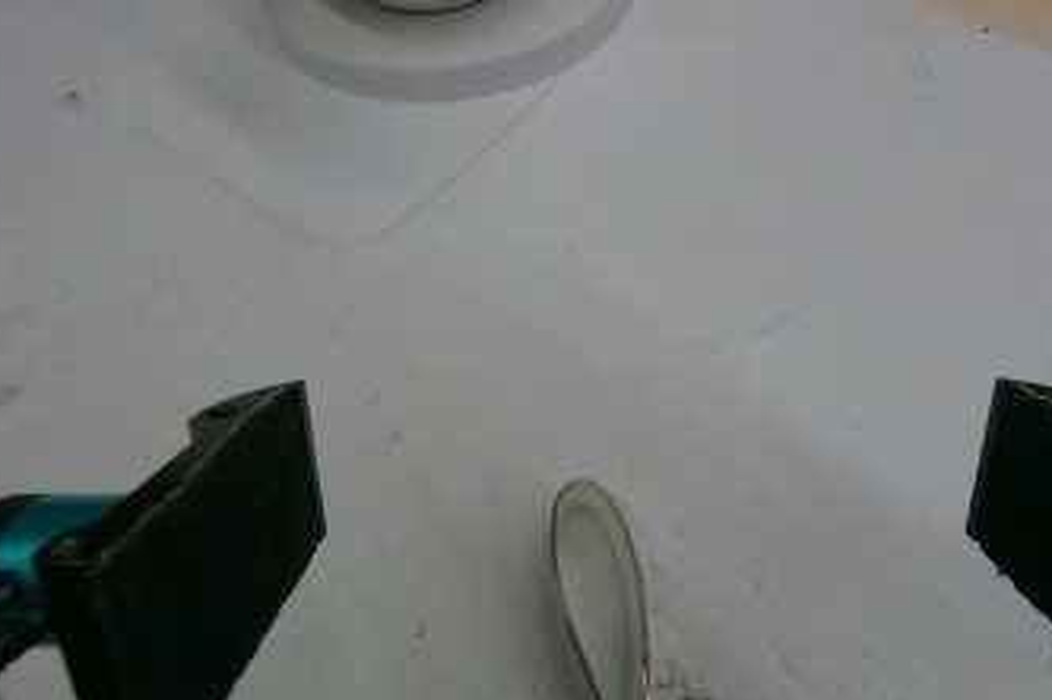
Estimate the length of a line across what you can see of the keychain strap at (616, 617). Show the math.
Real size ≈ 2.0 cm
Edges: (569, 627), (647, 612)
Apparent size = √((647 - 569)² + (627 - 612)²) = 79 px
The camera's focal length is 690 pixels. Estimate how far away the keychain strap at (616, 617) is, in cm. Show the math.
Depth = focal length × real size / apparent size = 690 × 2.0 / 79 = 17.5 cm
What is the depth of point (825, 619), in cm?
17.4
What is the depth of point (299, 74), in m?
0.29
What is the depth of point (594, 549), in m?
0.18
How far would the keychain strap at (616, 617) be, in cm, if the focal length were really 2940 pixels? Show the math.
Depth = focal length × real size / apparent size = 2940 × 2.0 / 79 = 74.4 cm
